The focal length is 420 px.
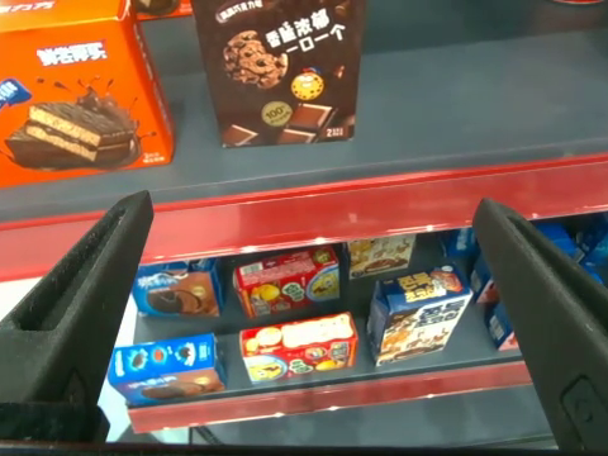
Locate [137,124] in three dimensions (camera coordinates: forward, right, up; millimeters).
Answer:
(223, -91, 56)

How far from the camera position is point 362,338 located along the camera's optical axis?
0.559 m

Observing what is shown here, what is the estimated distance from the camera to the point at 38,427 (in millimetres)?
63

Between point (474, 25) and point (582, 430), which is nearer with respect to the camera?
point (582, 430)

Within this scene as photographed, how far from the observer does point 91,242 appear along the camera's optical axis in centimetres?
9.8

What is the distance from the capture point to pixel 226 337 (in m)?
0.573

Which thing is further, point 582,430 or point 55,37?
point 55,37

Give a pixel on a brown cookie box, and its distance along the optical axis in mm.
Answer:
[280,63], 214 mm

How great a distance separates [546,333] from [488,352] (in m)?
0.510

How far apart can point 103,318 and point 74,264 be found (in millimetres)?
14

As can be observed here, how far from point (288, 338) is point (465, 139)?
0.318 meters

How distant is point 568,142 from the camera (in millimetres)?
265

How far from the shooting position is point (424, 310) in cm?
46.2

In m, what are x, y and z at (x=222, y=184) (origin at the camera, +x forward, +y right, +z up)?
(0.238, -0.047, 0.025)

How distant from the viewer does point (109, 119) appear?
0.218 metres

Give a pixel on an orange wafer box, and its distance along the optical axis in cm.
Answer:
[14, 94], 20.1 cm

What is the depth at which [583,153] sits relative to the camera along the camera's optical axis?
0.878 ft
